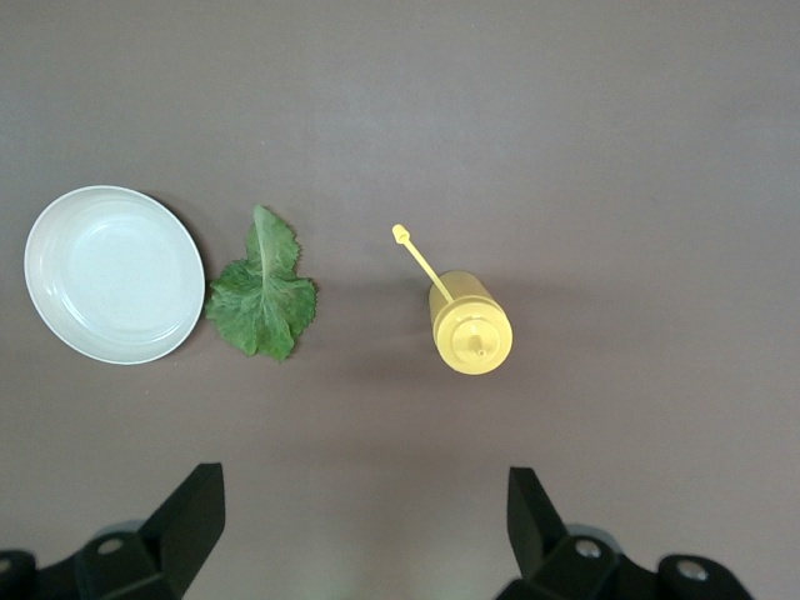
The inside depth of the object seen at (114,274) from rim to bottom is 1.8 centimetres.
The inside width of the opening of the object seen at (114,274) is 18.6 centimetres.
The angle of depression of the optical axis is 78°.
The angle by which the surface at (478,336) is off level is 7°.
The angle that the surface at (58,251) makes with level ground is 23°.
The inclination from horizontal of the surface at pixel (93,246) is 3°.
